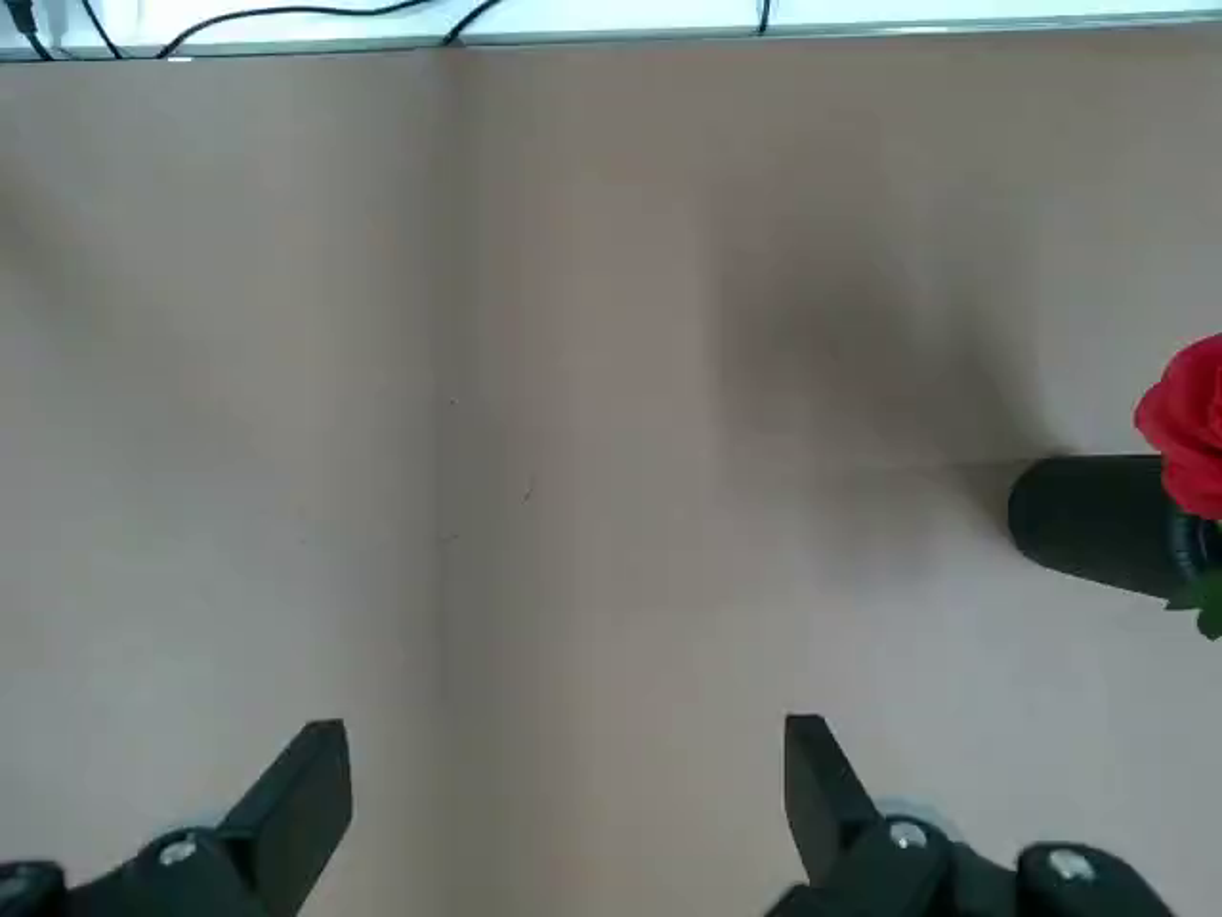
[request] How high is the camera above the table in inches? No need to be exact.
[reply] Around 25 inches
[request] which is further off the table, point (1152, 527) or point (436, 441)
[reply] Point (1152, 527)
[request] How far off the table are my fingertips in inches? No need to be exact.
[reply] Around 18 inches
